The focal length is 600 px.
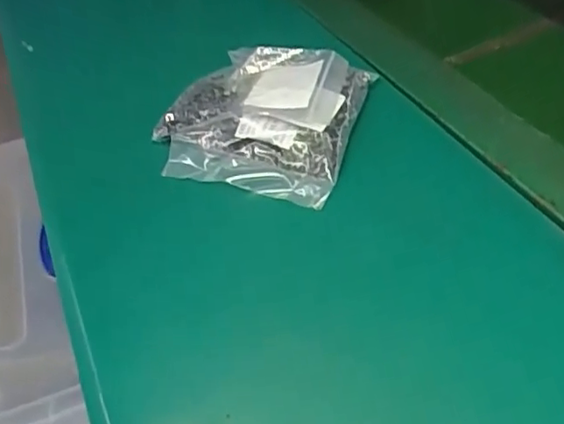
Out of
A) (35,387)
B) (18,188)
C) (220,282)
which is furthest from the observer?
(18,188)

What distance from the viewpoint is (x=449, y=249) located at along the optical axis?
45.0cm

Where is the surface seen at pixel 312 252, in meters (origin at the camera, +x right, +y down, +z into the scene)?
(0.023, 0.031, 0.457)

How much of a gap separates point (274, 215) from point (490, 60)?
275mm

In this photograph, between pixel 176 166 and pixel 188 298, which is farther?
pixel 188 298

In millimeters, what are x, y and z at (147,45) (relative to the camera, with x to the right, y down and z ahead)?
(-183, -227, 815)

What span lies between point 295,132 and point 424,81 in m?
0.210

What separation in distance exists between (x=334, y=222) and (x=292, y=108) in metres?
0.089

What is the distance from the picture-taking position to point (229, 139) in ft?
1.489

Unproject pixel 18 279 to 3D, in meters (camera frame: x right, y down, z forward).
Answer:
(-0.418, 0.106, 0.951)

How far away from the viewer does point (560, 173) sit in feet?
1.397

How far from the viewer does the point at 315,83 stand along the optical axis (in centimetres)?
46.0

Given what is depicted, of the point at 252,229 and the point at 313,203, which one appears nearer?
the point at 313,203

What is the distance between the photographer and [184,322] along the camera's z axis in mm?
556

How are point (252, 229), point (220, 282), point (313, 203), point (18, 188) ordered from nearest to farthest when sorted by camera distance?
1. point (313, 203)
2. point (252, 229)
3. point (220, 282)
4. point (18, 188)

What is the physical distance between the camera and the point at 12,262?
96.4 centimetres

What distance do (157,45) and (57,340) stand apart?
477 mm

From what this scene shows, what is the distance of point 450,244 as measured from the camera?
448 mm

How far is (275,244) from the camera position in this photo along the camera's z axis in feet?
1.523

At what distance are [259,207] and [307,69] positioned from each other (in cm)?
12.2

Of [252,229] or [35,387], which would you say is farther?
[35,387]

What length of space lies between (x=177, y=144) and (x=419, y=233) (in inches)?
7.70

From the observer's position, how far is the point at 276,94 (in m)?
0.445
